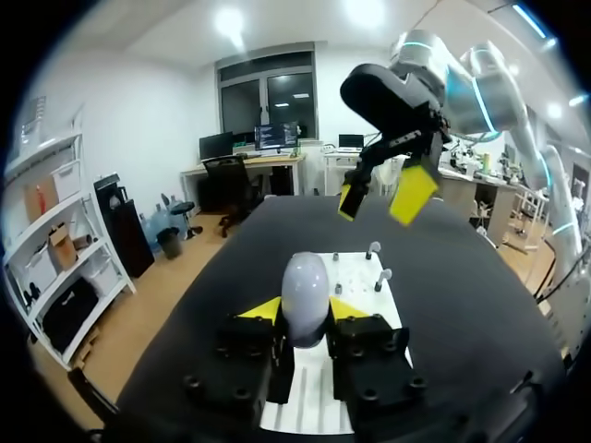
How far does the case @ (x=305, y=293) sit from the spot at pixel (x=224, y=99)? 3.52 m
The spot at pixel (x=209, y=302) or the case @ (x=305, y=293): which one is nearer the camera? the case @ (x=305, y=293)
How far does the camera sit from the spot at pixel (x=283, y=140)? 2.32 m
